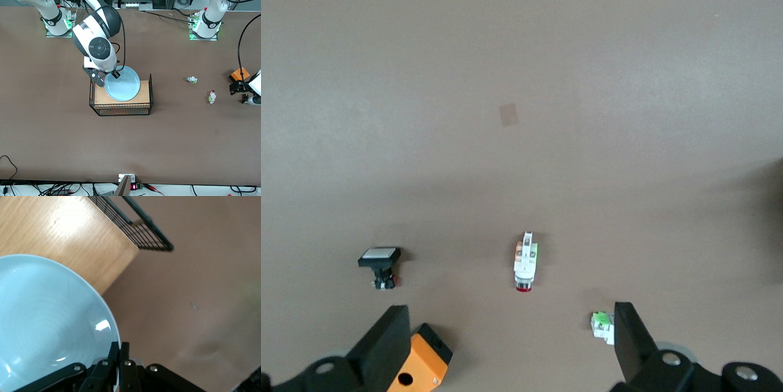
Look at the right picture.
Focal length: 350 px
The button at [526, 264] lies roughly 32.6 cm from the fingertips.
